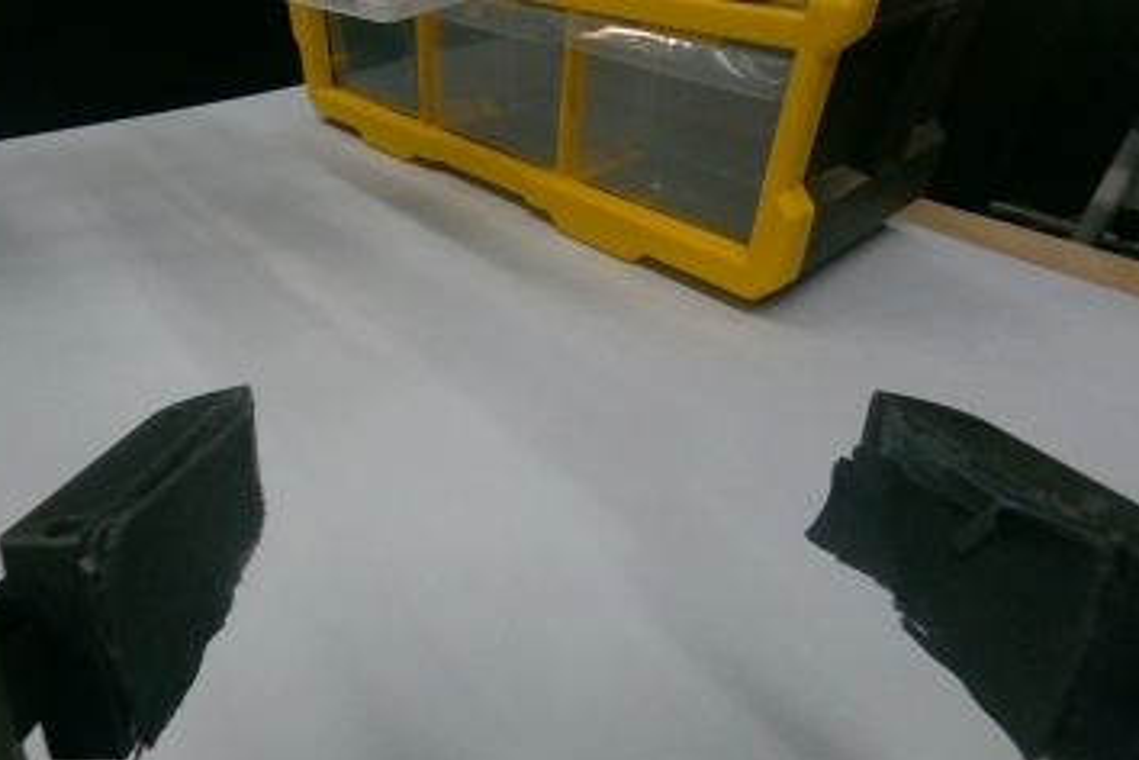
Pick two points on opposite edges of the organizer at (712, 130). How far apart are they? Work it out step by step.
Physical size ≈ 32.1 cm
Edge pixels: (384, 149), (937, 149)
Size in the image = 937 - 384 = 553 px
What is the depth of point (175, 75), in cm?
78.9
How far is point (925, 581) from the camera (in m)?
0.074
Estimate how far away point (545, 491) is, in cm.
23.0
